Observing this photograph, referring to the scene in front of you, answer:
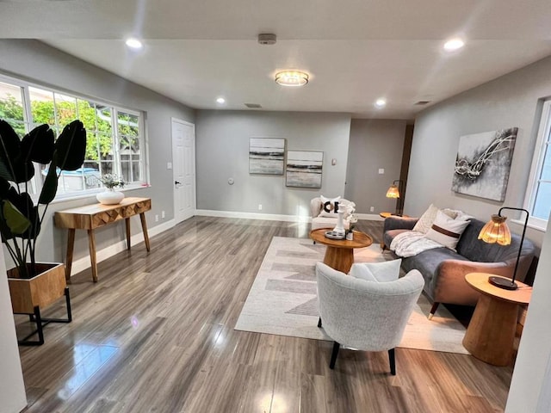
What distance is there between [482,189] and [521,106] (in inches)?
38.4

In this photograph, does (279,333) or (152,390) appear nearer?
(152,390)

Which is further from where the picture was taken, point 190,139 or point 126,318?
point 190,139

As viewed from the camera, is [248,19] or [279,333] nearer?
[248,19]

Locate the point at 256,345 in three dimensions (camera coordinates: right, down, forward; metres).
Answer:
(-0.16, 1.12, 2.12)

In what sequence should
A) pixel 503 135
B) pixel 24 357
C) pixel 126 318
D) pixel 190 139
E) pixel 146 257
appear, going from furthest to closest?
pixel 190 139 > pixel 146 257 > pixel 503 135 > pixel 126 318 > pixel 24 357

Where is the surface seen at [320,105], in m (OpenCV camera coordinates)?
(0.88, -1.98, 5.16)

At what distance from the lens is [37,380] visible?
1.71 meters

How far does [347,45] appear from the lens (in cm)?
242

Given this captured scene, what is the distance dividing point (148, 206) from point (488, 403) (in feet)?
14.0

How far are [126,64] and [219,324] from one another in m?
3.18

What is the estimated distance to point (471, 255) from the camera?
3027mm

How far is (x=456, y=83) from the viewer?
345 cm

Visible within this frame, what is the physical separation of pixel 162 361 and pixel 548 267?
2.37 meters

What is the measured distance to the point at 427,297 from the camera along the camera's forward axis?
2984 millimetres

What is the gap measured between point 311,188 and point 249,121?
83.7 inches

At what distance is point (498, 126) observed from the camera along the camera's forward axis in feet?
10.1

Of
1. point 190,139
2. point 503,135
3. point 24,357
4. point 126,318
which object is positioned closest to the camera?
point 24,357

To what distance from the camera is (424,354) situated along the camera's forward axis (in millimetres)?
2084

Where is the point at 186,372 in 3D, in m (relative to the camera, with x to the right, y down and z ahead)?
(-0.62, 1.15, 1.83)

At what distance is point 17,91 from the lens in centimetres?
258

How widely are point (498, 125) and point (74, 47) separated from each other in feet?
15.7

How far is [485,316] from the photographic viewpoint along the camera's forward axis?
2.04 meters
